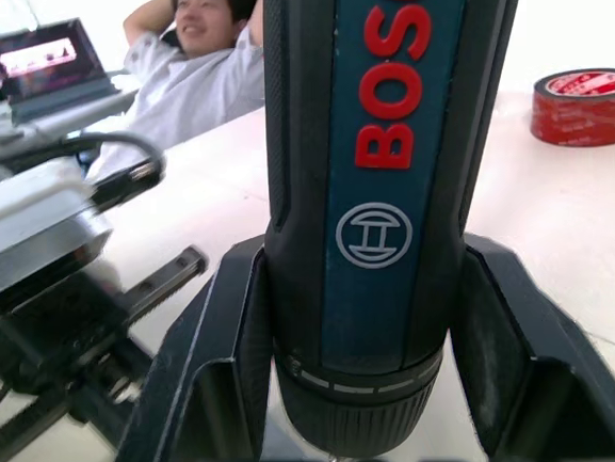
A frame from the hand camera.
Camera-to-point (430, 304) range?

7.3 cm.

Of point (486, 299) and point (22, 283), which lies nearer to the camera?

Point (486, 299).

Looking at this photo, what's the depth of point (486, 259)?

7.2 cm.

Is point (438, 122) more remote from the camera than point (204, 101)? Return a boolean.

False

